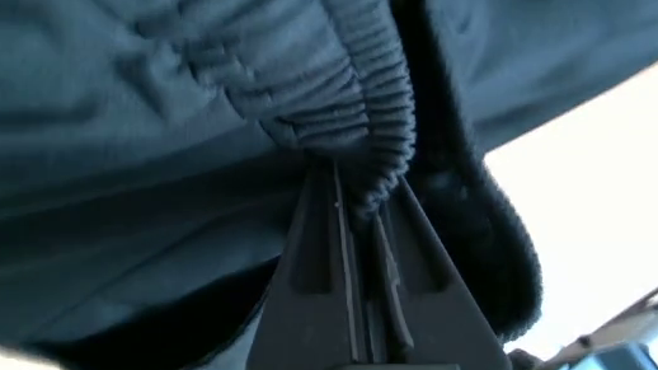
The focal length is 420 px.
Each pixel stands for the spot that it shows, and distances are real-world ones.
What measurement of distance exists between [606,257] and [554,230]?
180mm

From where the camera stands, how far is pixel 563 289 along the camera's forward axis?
1264 millimetres

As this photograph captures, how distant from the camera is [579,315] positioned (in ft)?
4.104

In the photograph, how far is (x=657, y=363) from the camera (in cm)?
36.0

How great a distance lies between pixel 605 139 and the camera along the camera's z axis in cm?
131.1

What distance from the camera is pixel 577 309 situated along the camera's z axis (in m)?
1.254

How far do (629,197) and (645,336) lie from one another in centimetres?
114.4

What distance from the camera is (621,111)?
1322 mm

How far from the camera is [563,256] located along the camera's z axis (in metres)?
1.271

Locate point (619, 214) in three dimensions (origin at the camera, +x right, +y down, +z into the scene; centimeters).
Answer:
(90.4, 9.1, 129.2)

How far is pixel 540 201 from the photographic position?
1.284m

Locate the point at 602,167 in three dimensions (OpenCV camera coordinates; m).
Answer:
(0.859, -0.055, 1.303)

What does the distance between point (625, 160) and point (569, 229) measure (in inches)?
11.34

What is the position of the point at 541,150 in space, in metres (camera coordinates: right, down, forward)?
(0.664, -0.106, 1.297)

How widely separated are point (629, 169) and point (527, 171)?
0.328 meters

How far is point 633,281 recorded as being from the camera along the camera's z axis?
1.276 meters
